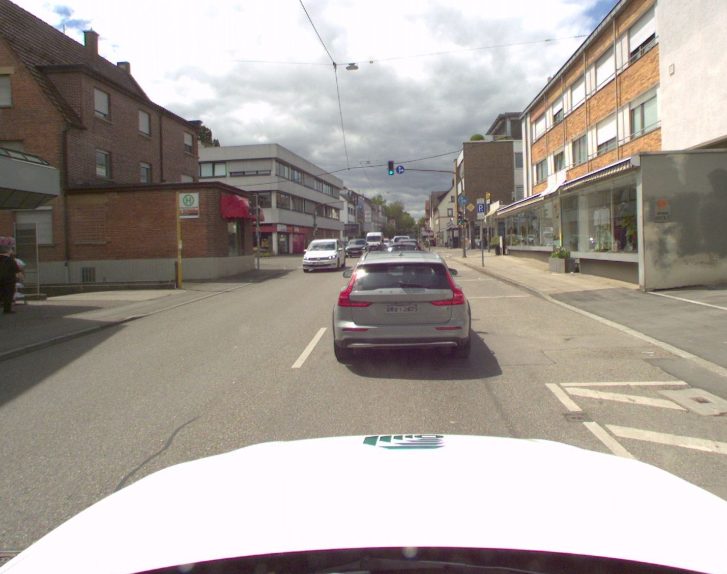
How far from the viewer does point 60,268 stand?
22.8 meters

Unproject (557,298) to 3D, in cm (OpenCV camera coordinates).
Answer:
(487, 28, 1203)

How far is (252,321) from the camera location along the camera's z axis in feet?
35.0

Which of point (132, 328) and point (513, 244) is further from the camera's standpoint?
point (513, 244)

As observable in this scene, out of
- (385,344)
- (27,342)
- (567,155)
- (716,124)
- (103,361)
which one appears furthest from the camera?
(567,155)

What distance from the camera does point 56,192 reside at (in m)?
14.2

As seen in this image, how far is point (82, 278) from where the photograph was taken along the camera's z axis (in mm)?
22793

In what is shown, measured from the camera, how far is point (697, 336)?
7.15 metres

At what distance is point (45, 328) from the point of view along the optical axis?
34.0 ft

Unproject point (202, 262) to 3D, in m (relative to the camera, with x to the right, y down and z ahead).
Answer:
(-6.92, -1.13, 22.10)

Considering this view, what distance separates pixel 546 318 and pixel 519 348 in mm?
2767

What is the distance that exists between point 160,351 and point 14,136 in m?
20.5

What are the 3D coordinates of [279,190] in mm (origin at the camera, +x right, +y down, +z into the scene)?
(-9329, -10893, 56050)

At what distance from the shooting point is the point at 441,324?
5.93m

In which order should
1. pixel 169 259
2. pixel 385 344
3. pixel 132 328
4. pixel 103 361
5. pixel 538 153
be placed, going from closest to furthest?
pixel 385 344, pixel 103 361, pixel 132 328, pixel 169 259, pixel 538 153

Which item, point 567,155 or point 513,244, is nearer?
point 567,155

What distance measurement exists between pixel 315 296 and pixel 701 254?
10312 mm

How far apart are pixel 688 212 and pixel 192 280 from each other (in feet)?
60.8

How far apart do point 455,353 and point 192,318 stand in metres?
7.32

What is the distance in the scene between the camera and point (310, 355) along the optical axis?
23.5 feet

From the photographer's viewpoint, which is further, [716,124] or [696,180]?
[716,124]

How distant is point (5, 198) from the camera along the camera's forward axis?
1286cm

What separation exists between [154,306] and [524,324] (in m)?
9.82
